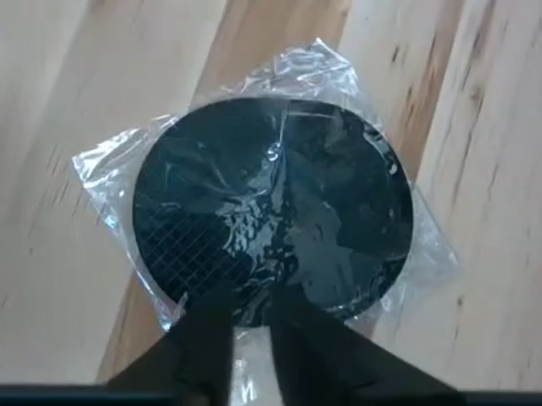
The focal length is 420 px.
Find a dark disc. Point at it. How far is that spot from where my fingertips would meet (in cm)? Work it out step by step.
Where the fingertips would meet: at (252, 308), depth ≈ 11.0 cm
Dark disc: at (275, 203), depth ≈ 13.8 cm
Forward = object depth − fingertip depth = 13.8 − 11.0 = 2.8 cm
Right of the fingertips ≈ 1.0 cm
Down from the fingertips ≈ -3.0 cm
Total distance = √(forward² + right² + down²) = √(2.8² + 1.0² + (-3.0)²) = 4.2 cm
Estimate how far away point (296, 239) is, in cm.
13.9
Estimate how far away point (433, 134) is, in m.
0.157
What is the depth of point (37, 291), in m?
0.133
